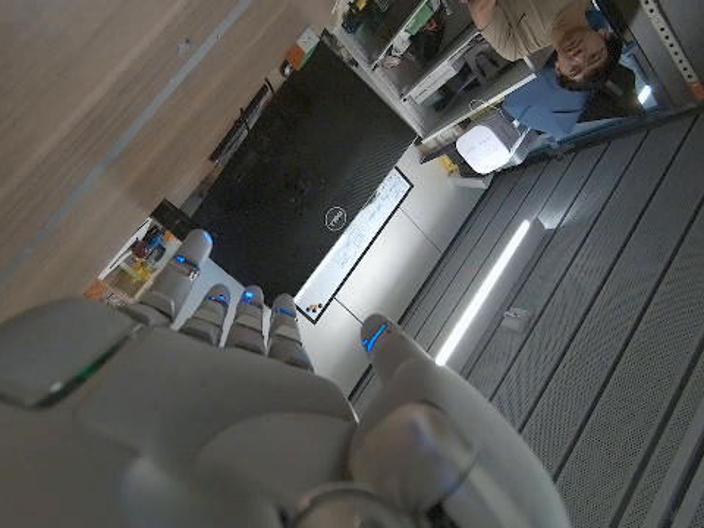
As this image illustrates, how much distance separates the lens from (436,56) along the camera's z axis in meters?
2.080

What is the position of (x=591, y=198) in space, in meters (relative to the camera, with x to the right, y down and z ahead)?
(1.259, -0.319, 1.927)

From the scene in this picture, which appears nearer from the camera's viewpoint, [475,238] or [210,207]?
[210,207]

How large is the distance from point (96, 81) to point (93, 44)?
28mm

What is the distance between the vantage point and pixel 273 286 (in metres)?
0.922

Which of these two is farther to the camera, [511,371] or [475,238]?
[475,238]

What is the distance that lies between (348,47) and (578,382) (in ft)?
6.726

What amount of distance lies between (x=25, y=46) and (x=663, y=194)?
7.101ft

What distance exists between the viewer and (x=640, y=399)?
1.280 m

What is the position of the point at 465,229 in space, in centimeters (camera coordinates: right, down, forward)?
(82.9, -23.6, 257.8)

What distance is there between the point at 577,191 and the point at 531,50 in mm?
838

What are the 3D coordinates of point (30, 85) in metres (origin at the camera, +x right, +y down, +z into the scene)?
(-0.173, -0.089, 0.156)

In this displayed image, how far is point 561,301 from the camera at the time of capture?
1.716m

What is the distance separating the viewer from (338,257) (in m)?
2.124

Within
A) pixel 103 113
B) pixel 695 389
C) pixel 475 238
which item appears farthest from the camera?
pixel 475 238

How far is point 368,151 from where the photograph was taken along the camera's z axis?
0.899 metres

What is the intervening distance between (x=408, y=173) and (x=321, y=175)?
1633mm

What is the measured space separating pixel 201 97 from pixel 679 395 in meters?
1.625

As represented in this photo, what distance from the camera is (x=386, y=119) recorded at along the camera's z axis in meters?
0.890

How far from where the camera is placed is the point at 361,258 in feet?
7.096

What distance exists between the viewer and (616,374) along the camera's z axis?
4.507ft

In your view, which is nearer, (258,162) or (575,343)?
(258,162)

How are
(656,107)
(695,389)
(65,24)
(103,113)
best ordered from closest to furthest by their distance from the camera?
(65,24) < (103,113) < (695,389) < (656,107)
